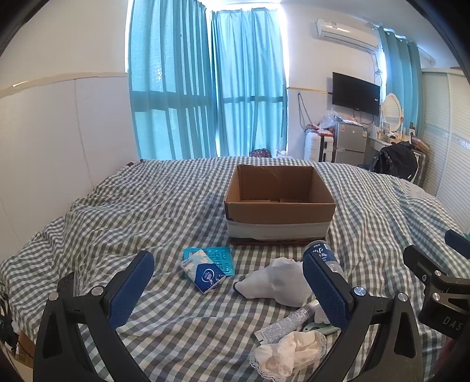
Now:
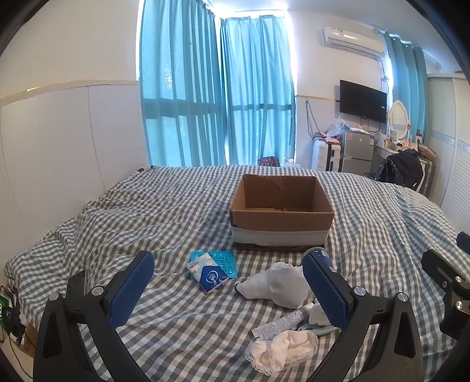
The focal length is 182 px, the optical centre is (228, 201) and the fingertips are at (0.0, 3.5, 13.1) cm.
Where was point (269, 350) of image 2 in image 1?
[276, 355]
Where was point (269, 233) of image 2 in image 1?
[267, 227]
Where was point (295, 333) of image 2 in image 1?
[301, 334]
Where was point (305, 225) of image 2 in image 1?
[305, 217]
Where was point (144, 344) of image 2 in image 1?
[139, 353]
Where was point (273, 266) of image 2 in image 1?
[273, 262]
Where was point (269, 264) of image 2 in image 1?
[268, 259]
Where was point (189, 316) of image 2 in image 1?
[186, 320]
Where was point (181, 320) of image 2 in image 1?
[178, 325]
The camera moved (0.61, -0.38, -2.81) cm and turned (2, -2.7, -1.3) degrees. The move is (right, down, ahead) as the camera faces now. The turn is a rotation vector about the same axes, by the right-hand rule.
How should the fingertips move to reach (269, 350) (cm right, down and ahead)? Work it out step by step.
Same point in image 1: (276, 355)
Lens distortion: too large to triangulate
Estimated depth ≈ 16.9 cm
Right of the camera ≈ 5.3 cm
Down from the camera ≈ 19.1 cm
From the fingertips = (right, down, depth) - fingertips = (5.3, 19.1, 16.9) - (0.0, 3.5, 13.1) = (5.3, 15.6, 3.8) cm
Between the fingers? no
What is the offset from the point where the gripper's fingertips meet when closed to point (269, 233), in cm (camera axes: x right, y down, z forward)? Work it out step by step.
Same point in image 1: (267, 227)
Lens distortion: small
Without the rotation = (267, 227) rotated by (-2, 2.7, 1.3) degrees = (276, 235)
Parallax in x = 276 - 269 = 7 px, too small to triangulate
Estimated depth ≈ 36.6 cm
Right of the camera ≈ 8.7 cm
Down from the camera ≈ 6.8 cm
From the fingertips = (right, down, depth) - fingertips = (8.7, 6.8, 36.6) - (0.0, 3.5, 13.1) = (8.7, 3.3, 23.5) cm
Between the fingers? no
